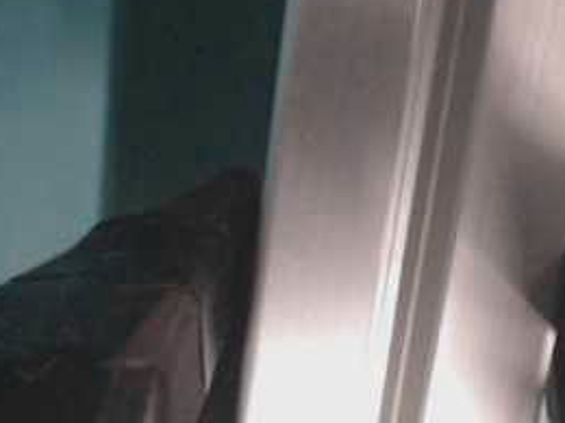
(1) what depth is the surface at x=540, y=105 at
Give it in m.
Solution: 0.122
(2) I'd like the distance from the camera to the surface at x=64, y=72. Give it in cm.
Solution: 16.4
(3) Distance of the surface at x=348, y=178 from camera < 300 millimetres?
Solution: Yes
